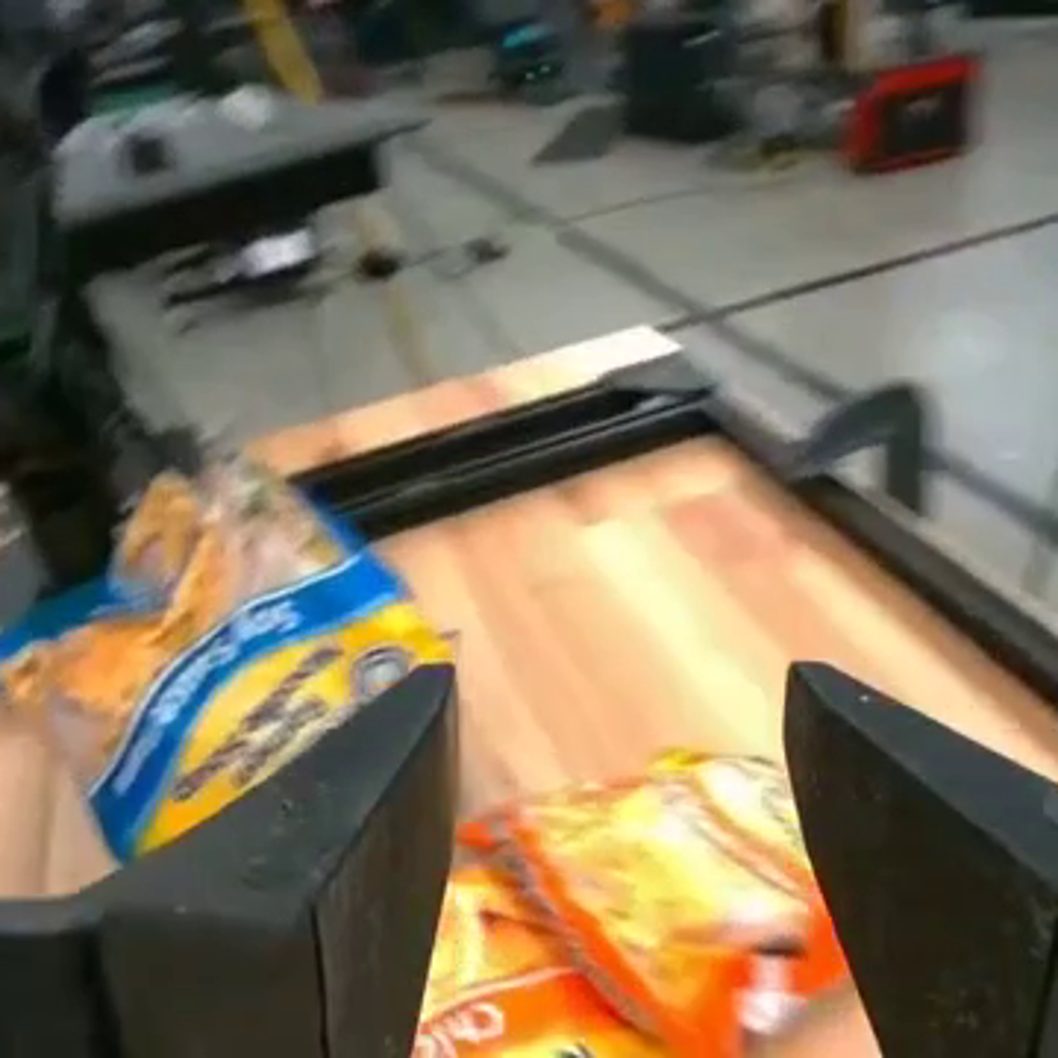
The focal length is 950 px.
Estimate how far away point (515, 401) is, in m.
0.65
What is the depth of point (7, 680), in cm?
30.7
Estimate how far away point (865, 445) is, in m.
0.51
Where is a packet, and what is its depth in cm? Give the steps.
Location: (186, 665)
Edge pixels: (72, 769), (343, 530)
Size in pixels = sqrt((343 - 72)**2 + (769 - 530)**2) = 361 px
True size ~ 11.6 cm
Distance from the camera = focal length * true size / size in pixels = 950 * 11.6 / 361 = 30.5 cm
